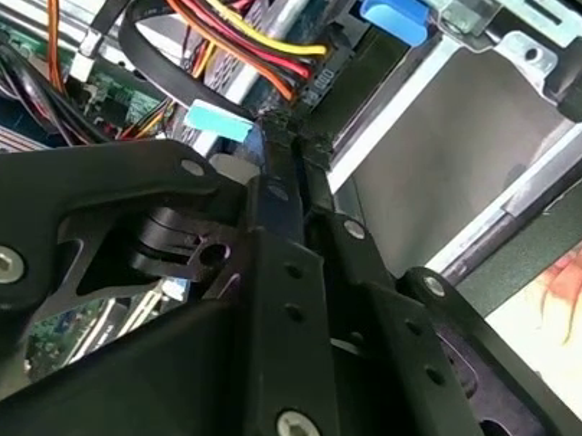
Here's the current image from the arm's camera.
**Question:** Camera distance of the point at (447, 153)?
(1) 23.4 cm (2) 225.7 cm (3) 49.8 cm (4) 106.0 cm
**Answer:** (1) 23.4 cm

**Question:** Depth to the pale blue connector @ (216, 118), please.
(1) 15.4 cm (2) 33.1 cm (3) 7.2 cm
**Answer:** (1) 15.4 cm

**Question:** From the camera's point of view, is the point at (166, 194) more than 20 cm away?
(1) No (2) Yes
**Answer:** (1) No

